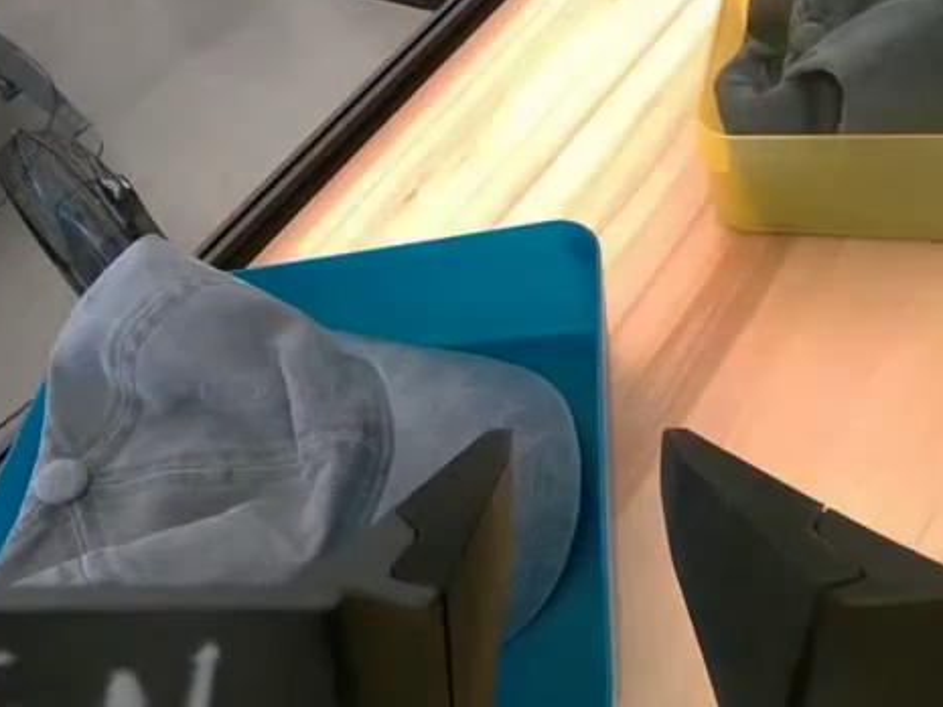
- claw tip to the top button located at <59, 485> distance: 8.7 inches
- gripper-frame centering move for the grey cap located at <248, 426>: 4.4 inches to the left, 2.0 inches down
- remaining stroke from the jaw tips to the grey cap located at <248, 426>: 4.5 inches
